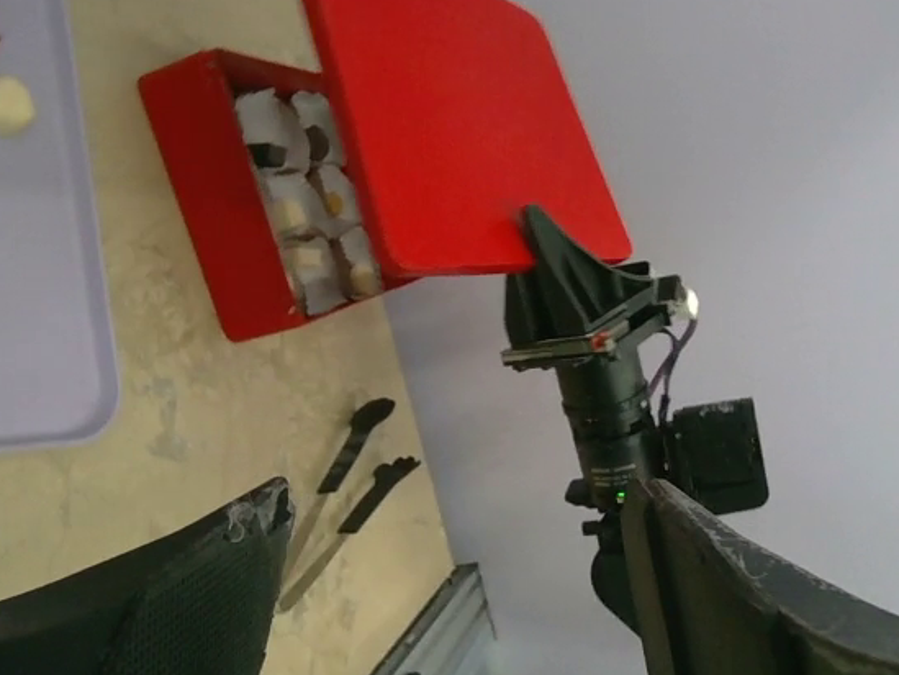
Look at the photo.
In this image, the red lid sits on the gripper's left.
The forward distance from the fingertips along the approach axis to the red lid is 29.1 cm.
